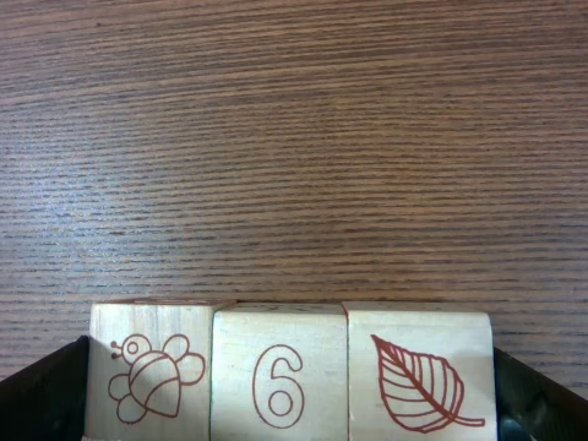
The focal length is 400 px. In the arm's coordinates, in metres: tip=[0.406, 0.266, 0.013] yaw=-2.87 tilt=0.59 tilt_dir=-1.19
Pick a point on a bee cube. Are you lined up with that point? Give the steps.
Bee cube: at (152, 332)
Spot straight below the gripper: (282, 365)
Gap right in the image ~ -0.027 m
Gap up in the image ~ 0.008 m
Image right, in the arm's axes = (cos(yaw), sin(yaw)) = (cos(-2.87), sin(-2.87)) = (-0.963, -0.268)
Image up, in the arm's axes = (-sin(yaw), cos(yaw)) = (0.268, -0.963)
Move = gap right * image right + gap up * image up = -0.027 * (-0.963, -0.268) + 0.008 * (0.268, -0.963) = (0.028, 0.000) m
New position = tip + move = (0.406, 0.266) + (0.028, 0.000) = (0.434, 0.266) m
Distance to move = sqrt(0.028**2 + 0.000**2) = 0.028 m
Lined up (within 0.02 m)? 0.028 >= 0.02, so no
